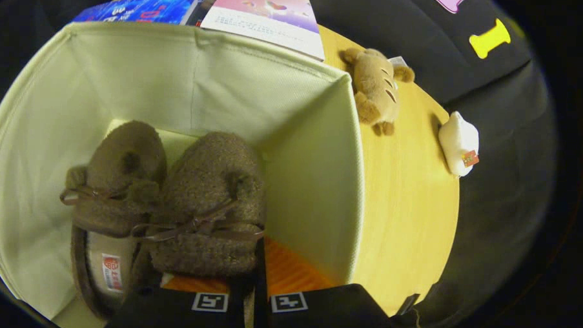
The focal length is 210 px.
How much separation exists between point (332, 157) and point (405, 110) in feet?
1.49

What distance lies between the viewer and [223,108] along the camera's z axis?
0.16 m

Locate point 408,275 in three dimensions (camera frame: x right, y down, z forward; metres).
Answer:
(0.274, 0.281, 0.352)

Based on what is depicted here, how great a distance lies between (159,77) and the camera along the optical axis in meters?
0.12

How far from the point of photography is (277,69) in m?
0.12

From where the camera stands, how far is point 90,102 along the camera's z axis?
0.11 meters

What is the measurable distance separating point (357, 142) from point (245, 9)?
0.26 m

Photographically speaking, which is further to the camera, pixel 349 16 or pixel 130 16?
pixel 349 16

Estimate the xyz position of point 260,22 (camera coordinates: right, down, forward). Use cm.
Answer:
(-2.9, -20.3, 20.7)

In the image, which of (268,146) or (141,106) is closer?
(141,106)

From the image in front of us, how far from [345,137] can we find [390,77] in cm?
35.0

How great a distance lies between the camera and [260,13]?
0.701 feet

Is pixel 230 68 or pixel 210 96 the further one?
pixel 210 96

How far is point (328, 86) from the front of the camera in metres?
0.13

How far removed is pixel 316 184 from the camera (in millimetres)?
147

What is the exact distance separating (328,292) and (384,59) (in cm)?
47.7

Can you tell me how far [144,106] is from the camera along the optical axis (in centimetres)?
15.2

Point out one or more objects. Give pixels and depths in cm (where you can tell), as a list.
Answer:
- pale fabric storage box (46, 125)
- yellow wooden table (408, 196): 39.8 cm
- pink booklet (266, 15): 21.6 cm
- brown plush toy (376, 90): 33.2 cm
- small white plush (458, 143)
